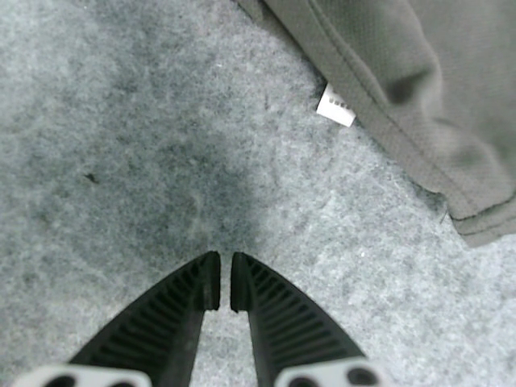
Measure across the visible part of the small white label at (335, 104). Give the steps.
Real span ≈ 1.4 cm
Edges: (321, 98), (354, 113)
Span in pixels = √((354 − 321)² + (113 − 98)²) = 36 px
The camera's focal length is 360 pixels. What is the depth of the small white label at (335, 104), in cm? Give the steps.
Depth = focal length × real span ÷ span in pixels = 360 × 1.4 ÷ 36 = 14.0 cm
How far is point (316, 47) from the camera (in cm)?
13.4
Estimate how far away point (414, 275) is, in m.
0.138
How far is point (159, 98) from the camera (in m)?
0.132
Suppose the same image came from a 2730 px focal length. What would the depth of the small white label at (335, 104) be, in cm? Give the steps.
Depth = focal length × real span ÷ span in pixels = 2730 × 1.4 ÷ 36 = 106.2 cm
